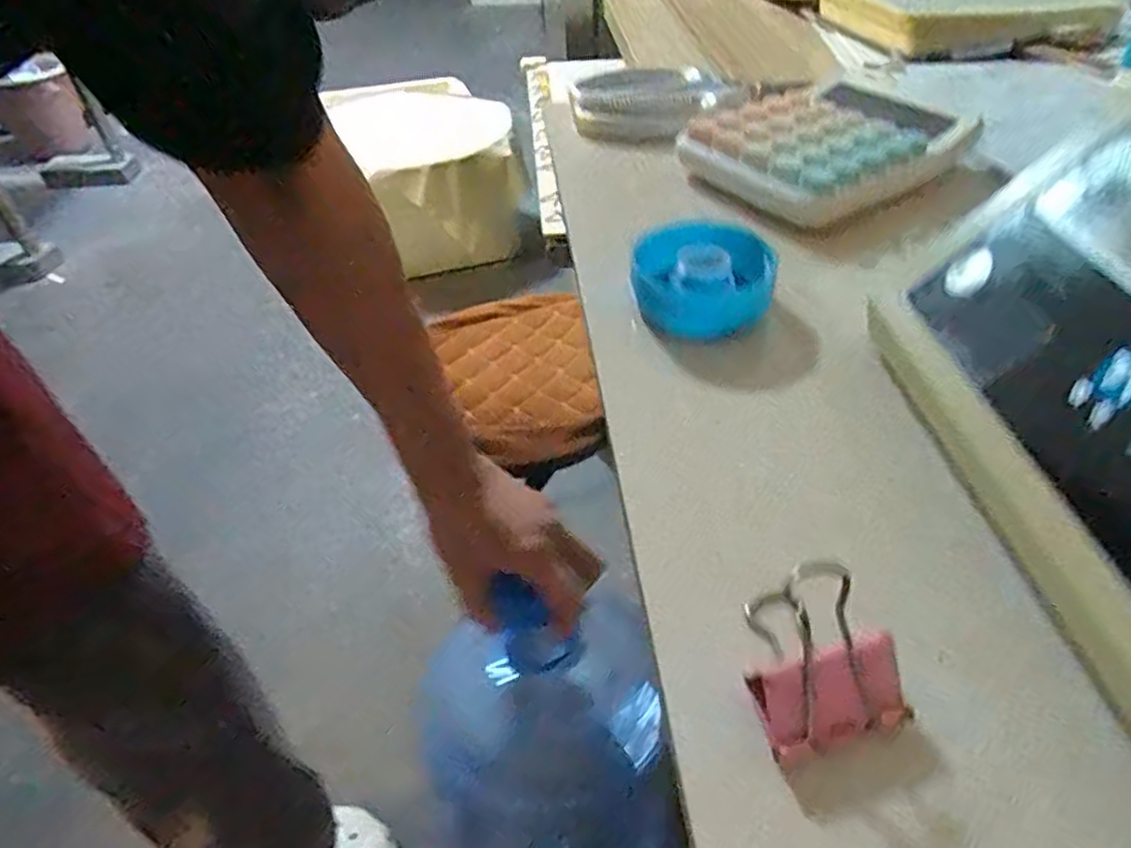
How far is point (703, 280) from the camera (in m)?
0.26
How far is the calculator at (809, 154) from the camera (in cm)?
35.3
